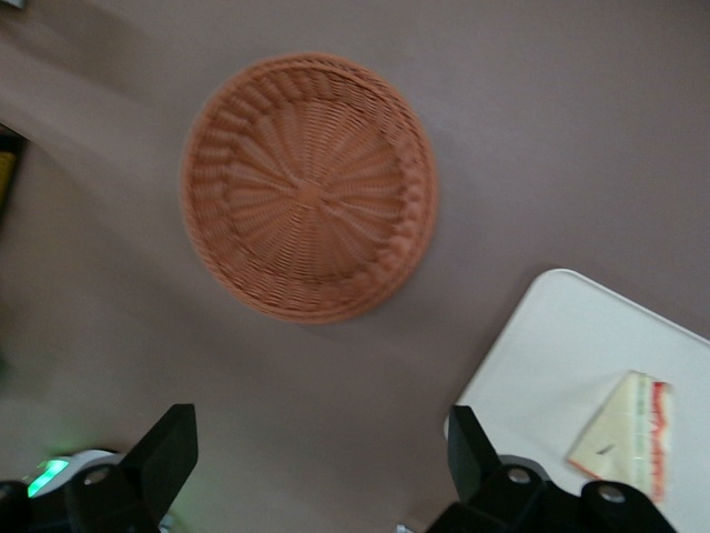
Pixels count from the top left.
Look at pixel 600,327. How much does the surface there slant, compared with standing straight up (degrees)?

89

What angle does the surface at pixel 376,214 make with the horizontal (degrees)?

0

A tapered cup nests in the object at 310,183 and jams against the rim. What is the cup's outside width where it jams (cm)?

27

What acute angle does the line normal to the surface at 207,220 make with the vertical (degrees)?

57

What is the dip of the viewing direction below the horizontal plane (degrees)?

76

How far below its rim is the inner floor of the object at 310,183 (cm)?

5

